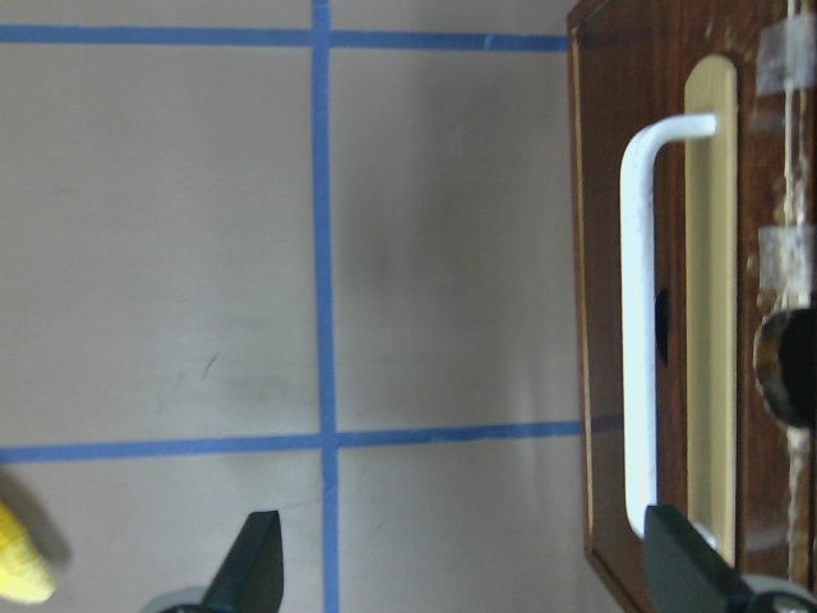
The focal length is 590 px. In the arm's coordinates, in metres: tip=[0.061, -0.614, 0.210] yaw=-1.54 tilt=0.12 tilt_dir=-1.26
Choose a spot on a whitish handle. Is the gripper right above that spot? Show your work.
Whitish handle: at (684, 127)
Where the gripper would land: (393, 373)
Error right in the image ≈ 0.095 m
Error up in the image ≈ 0.117 m
Image right, in the arm's axes = (cos(yaw), sin(yaw)) = (cos(-1.54), sin(-1.54)) = (0.031, -1.000)
Image up, in the arm's axes = (-sin(yaw), cos(yaw)) = (1.000, 0.031)
Move = error right × image right + error up × image up = 0.095 × (0.031, -1.000) + 0.117 × (1.000, 0.031) = (0.120, -0.091) m
Goal = tip + move = (0.061, -0.614) + (0.120, -0.091) = (0.181, -0.705) m
Length of the move = √(0.120² + (-0.091)²) = 0.151 m
Lined up (within 0.02 m)? 0.151 ≥ 0.02, so no
